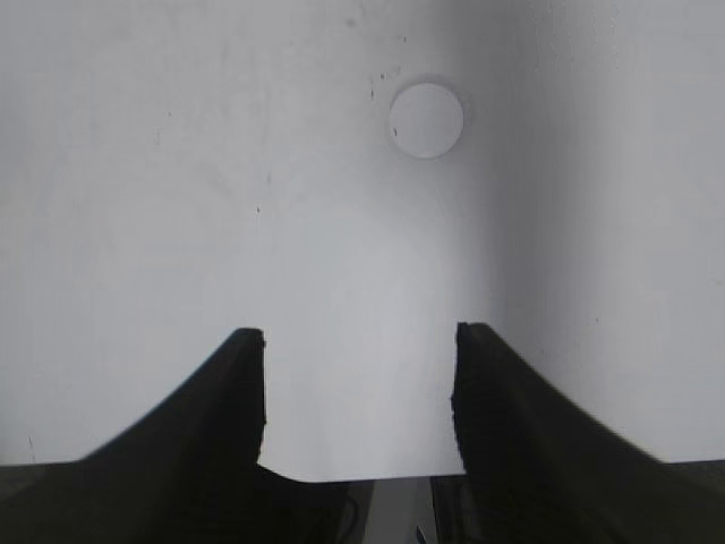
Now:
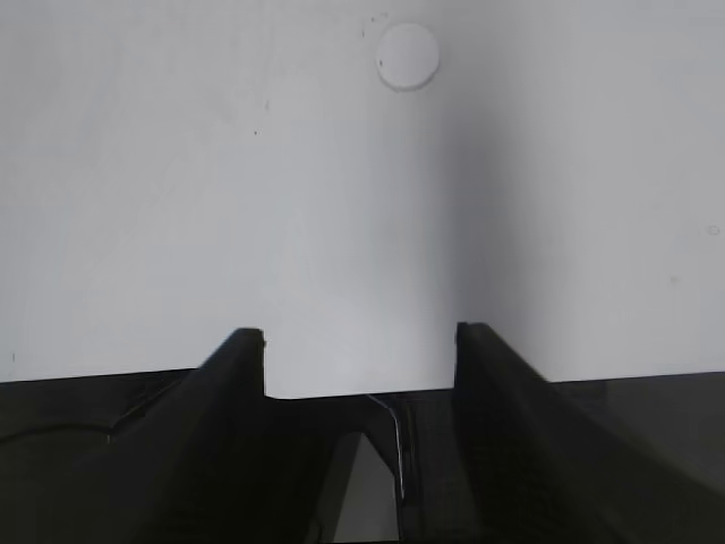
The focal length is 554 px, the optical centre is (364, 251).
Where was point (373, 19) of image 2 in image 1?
[383, 76]
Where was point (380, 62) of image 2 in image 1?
[393, 129]
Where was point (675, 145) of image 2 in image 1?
out of view
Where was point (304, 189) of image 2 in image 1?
[313, 273]
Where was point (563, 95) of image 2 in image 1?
[611, 165]
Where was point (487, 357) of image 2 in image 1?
on the gripper
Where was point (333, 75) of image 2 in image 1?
[339, 144]
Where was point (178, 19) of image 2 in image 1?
[155, 80]
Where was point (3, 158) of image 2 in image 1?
out of view
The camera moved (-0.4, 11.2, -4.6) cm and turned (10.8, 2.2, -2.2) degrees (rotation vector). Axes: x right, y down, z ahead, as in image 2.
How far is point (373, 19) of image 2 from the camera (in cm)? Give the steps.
In image 1: (383, 76)
Lens distortion: small
Corrected for the turn = (383, 76) rotated by (-10.8, -2.2, 2.2) degrees = (366, 186)
Disparity in y = 186 − 19 = 167 px
Pixels from centre = 186 − 251 = -65 px
Depth = (focal length × move down − pixels from centre × move ahead) ÷ disparity = (554 × 11.2 − (-65) × (-4.6)) ÷ 167 = (6204.8 − 299) ÷ 167 = 5905.8 ÷ 167 = 35.4 cm
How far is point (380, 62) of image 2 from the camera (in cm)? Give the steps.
In image 1: (393, 129)
Lens distortion: small
Corrected for the turn = (393, 129) rotated by (-10.8, -2.2, 2.2) degrees = (374, 236)
Disparity in y = 236 − 62 = 174 px
Pixels from centre = 236 − 251 = -15 px
Depth = (focal length × move down − pixels from centre × move ahead) ÷ disparity = (554 × 11.2 − (-15) × (-4.6)) ÷ 174 = (6204.8 − 69) ÷ 174 = 6135.8 ÷ 174 = 35.3 cm
